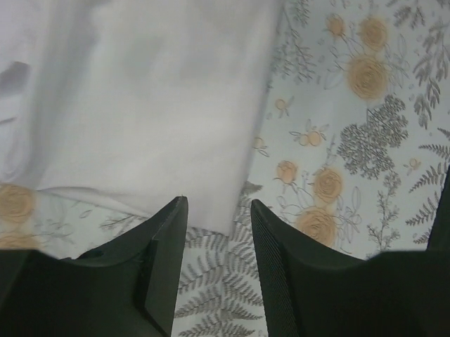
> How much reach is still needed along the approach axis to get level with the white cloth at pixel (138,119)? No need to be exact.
87 mm
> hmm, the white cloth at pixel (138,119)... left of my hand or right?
left
